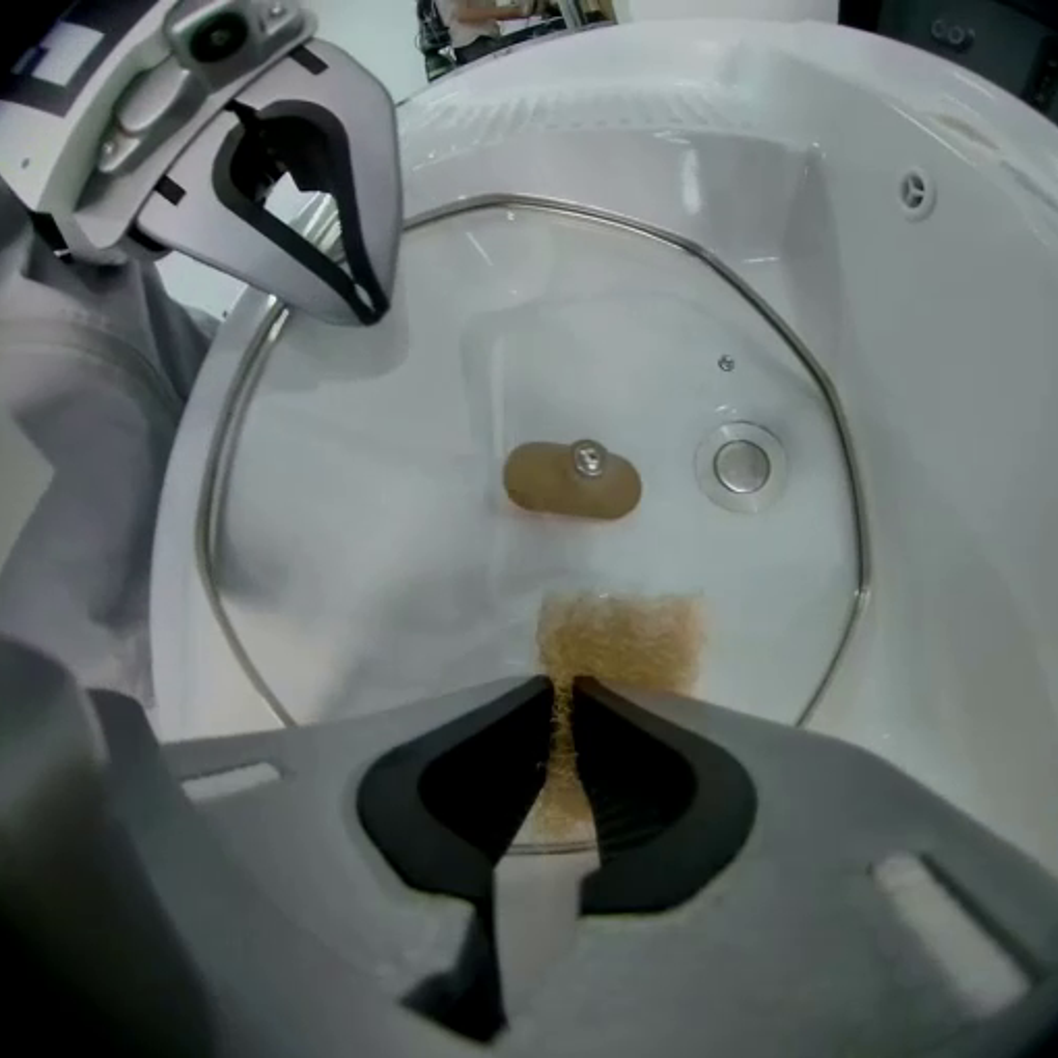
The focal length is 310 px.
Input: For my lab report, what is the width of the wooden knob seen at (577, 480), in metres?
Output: 0.036 metres or so.
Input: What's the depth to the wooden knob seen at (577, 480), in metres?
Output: That's 0.140 metres.
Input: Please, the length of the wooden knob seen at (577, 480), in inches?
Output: Probably 2.7 inches.
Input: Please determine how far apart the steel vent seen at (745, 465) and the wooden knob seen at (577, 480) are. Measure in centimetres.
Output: Estimated: 11.8 centimetres.
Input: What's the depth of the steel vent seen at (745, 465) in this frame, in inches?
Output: About 7.2 inches.
